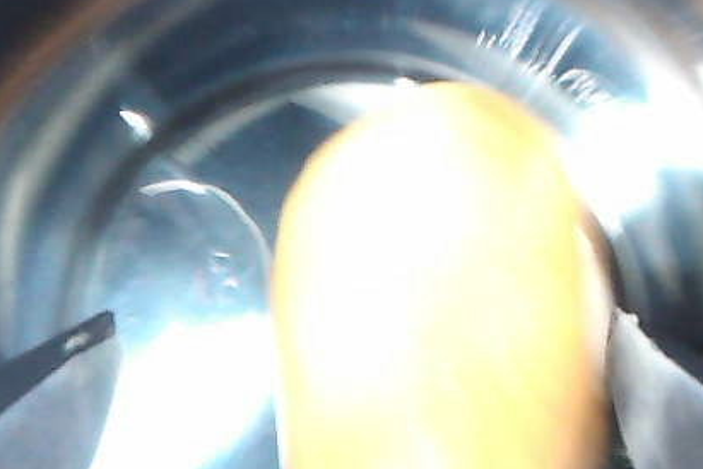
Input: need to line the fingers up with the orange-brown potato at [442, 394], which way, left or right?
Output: right
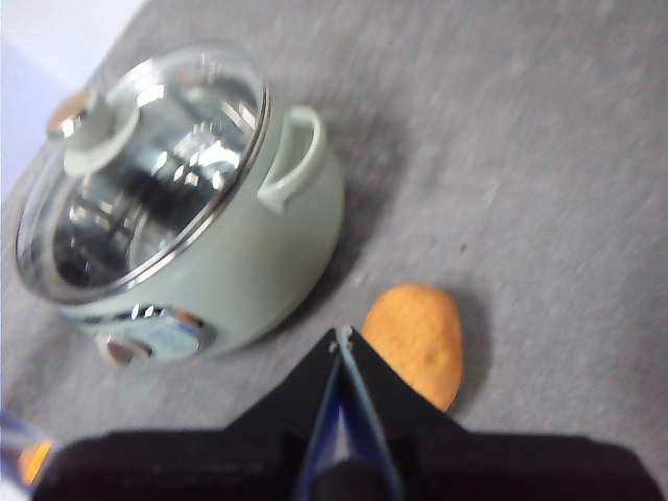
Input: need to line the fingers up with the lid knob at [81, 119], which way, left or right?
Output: left
